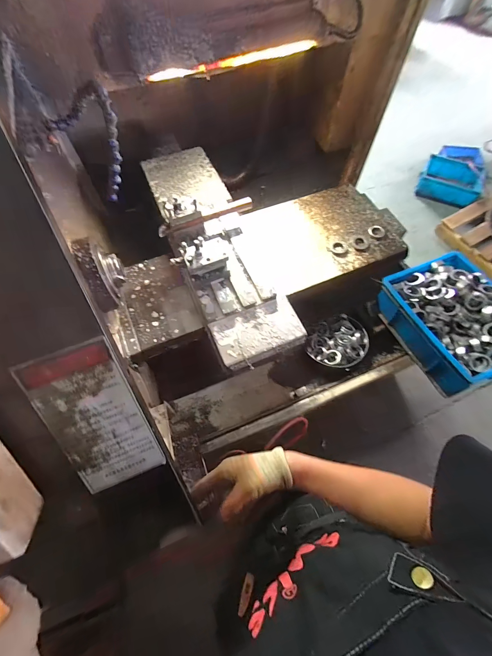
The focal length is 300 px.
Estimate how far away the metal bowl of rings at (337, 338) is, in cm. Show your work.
Endpoints: (304, 344), (369, 344)
Real size ≈ 19.6 cm
Size in pixels = 369 - 304 = 65 px
Distance = focal length · real size / size in pixels = 300 · 19.6 / 65 = 90.5 cm
